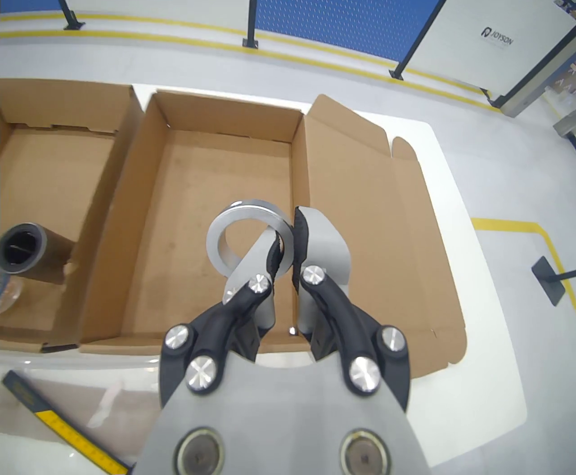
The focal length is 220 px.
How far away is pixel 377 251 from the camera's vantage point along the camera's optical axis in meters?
0.293

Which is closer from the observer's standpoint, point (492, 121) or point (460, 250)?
point (460, 250)

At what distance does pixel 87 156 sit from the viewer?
290 mm

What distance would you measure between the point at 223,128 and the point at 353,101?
1.790 m

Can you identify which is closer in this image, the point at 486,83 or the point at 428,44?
the point at 428,44

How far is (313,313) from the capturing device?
0.285ft

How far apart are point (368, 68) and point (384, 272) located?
7.876 ft

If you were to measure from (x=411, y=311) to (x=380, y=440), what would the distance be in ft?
0.970

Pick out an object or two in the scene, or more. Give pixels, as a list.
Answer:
- silver metal ring (217, 245)

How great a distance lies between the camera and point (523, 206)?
64.98 inches

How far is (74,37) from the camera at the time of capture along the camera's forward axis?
1.457m

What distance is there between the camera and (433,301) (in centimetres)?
31.4

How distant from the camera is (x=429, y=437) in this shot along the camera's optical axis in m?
0.249

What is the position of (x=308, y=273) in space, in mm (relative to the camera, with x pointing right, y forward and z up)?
(9, 87, -18)

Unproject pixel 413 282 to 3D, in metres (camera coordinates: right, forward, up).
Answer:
(0.188, 0.313, -0.079)

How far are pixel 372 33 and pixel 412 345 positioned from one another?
7.779ft

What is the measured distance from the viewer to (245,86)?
157.6 centimetres
